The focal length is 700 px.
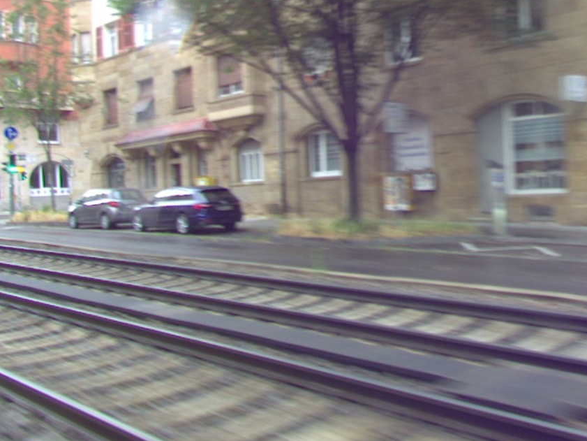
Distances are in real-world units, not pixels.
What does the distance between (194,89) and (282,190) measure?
23.8 ft

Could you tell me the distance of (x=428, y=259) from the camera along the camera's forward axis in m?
13.5

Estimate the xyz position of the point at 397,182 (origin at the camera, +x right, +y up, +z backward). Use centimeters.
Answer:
(316, 113, -2096)

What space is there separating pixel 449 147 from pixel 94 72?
78.0 ft

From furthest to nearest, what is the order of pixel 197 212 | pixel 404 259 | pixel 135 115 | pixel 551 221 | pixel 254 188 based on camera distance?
pixel 135 115 > pixel 254 188 > pixel 197 212 > pixel 551 221 > pixel 404 259

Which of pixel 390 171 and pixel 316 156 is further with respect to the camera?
pixel 316 156

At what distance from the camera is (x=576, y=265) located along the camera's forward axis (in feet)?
37.8

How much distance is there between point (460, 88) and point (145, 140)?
17.6m

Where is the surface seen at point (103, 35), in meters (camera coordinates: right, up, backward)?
(-9.28, 8.99, -36.75)

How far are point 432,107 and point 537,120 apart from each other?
136 inches

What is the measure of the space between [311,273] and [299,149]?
14.1 metres

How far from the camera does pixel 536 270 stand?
11.1 meters

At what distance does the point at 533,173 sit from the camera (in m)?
17.8

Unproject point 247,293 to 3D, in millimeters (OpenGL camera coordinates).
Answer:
(-650, -1065, -10955)

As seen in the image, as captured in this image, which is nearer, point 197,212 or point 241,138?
point 197,212

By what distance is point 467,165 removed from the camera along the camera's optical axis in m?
19.1

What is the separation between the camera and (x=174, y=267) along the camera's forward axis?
14175 millimetres

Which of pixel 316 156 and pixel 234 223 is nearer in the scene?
pixel 234 223

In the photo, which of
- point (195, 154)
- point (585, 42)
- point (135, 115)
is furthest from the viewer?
point (135, 115)

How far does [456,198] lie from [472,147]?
149 centimetres

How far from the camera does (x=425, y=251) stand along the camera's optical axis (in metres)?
14.8

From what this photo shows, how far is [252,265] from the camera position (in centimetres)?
1426

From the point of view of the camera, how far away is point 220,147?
2894 cm
